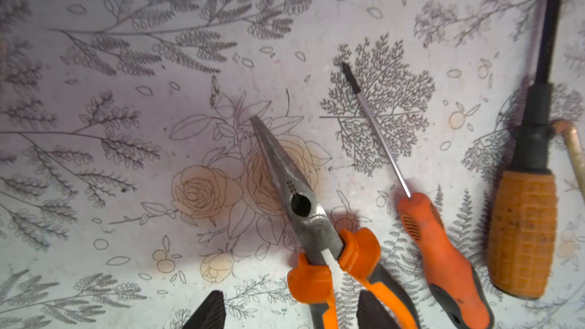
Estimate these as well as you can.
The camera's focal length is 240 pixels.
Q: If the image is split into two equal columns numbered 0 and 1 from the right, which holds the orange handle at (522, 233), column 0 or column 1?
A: column 0
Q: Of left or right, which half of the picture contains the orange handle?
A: right
